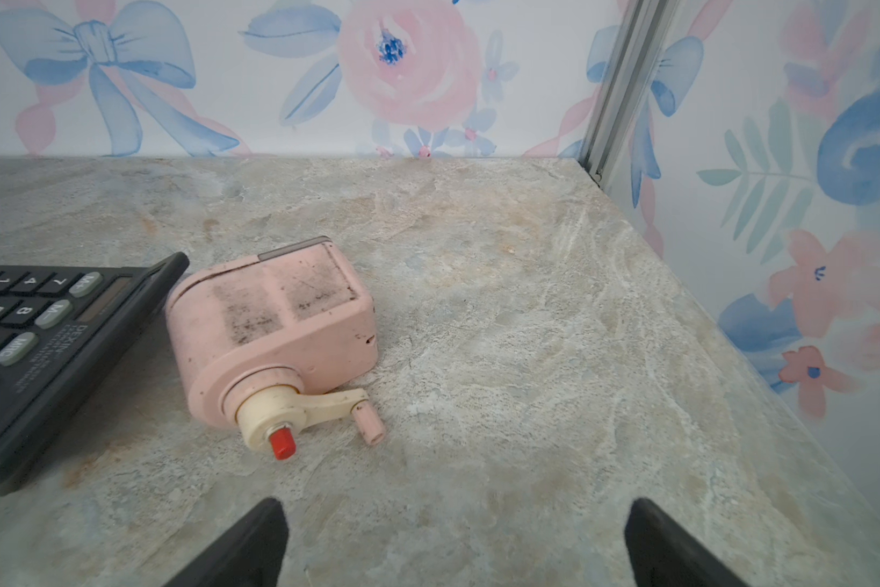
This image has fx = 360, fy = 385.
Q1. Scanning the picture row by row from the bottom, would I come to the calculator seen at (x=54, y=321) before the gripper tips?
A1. No

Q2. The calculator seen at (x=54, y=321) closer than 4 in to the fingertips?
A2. No

